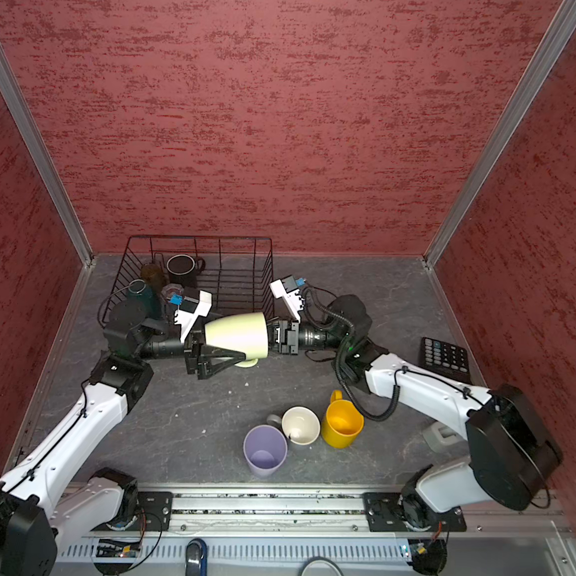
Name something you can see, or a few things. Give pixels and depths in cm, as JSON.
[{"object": "teal mug white inside", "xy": [138, 291], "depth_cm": 95.7}, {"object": "black mug", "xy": [183, 269], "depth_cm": 104.3}, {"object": "black calculator", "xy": [451, 359], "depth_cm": 97.3}, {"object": "grey mug cream inside", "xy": [302, 424], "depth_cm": 85.9}, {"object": "lavender cup", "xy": [265, 449], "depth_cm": 83.1}]
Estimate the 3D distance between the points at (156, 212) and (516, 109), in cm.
98.4
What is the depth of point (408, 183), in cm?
105.7
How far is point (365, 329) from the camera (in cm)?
60.3
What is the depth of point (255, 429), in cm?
74.1
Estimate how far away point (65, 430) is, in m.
0.482
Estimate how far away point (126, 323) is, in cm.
55.3
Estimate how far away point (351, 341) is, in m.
0.618
